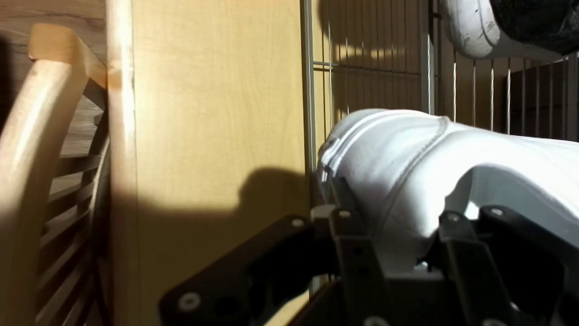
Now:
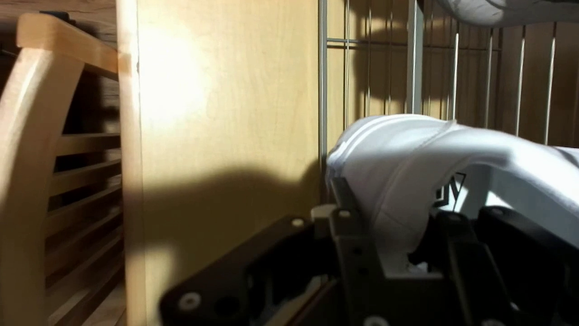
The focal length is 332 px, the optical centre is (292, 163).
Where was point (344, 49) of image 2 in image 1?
[323, 71]
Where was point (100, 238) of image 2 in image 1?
[69, 272]
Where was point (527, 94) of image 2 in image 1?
[458, 113]
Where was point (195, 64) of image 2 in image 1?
[191, 82]
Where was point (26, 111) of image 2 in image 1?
[40, 128]
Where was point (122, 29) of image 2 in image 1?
[115, 44]
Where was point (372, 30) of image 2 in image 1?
[348, 55]
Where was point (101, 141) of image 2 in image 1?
[79, 162]
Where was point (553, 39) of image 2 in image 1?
[473, 69]
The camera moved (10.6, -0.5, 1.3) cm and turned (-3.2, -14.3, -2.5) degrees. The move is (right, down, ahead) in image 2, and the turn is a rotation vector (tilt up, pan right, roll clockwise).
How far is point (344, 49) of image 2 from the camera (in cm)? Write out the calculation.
Same point in image 1: (323, 71)
Lens distortion: small
Corrected for the turn = (323, 71) rotated by (3.2, 14.3, 2.5) degrees = (417, 48)
Shift in x = 417 - 344 = 73 px
Pixels from centre = 417 - 292 = 125 px
Depth = (focal length · move right - pixels from centre · move ahead) / shift = (332 · 10.6 - 125 · 1.3) / 73 = (3519.2 - 162.5) / 73 = 3356.7 / 73 = 46.0 cm
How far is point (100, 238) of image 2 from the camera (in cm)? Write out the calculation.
Same point in image 1: (69, 272)
Lens distortion: small
Corrected for the turn = (69, 272) rotated by (3.2, 14.3, 2.5) degrees = (173, 233)
Shift in x = 173 - 100 = 73 px
Pixels from centre = 173 - 292 = -119 px
Depth = (focal length · move right - pixels from centre · move ahead) / shift = (332 · 10.6 - (-119) · 1.3) / 73 = (3519.2 - (-154.7)) / 73 = 3673.9 / 73 = 50.3 cm
